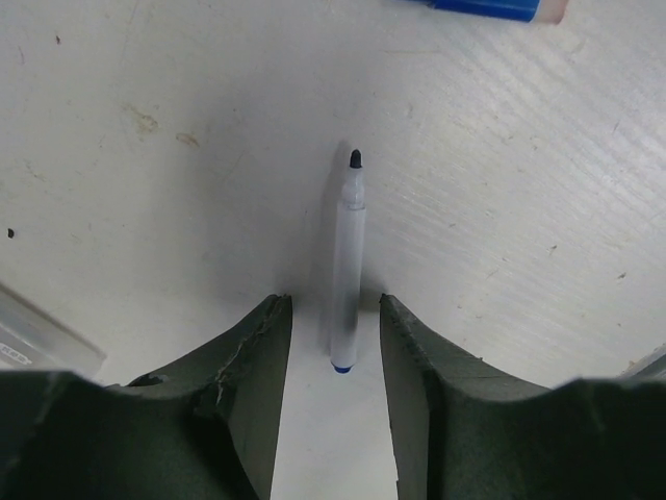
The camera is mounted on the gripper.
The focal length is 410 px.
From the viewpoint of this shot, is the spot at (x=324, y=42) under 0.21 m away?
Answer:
Yes
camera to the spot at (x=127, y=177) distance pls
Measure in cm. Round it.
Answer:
13 cm
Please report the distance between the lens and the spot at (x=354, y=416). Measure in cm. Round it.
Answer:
19 cm
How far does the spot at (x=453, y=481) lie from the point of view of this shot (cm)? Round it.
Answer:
6 cm
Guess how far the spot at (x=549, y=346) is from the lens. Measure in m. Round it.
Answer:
0.16 m
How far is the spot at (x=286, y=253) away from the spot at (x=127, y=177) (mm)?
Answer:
56 mm
